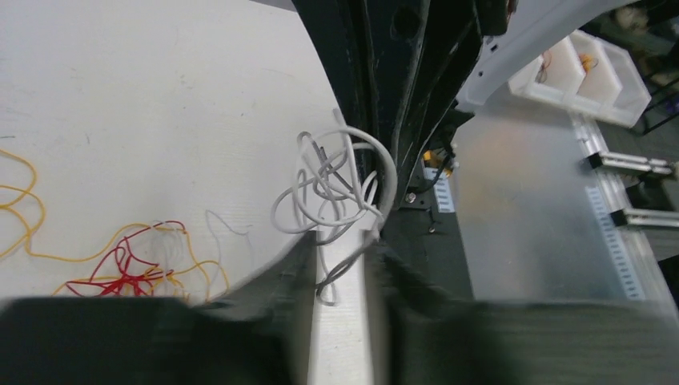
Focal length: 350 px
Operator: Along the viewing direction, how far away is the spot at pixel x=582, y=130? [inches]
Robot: Around 29.5 inches.
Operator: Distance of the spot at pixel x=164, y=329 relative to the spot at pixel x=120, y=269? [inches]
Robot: Around 14.5 inches.
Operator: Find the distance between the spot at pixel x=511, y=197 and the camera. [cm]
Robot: Around 58.2 centimeters.
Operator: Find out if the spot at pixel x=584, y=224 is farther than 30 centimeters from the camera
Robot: Yes.
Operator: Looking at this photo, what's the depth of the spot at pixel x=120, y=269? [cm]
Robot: Around 33.4 centimeters.
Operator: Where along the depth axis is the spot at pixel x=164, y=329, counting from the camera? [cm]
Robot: Around 3.2 centimeters.
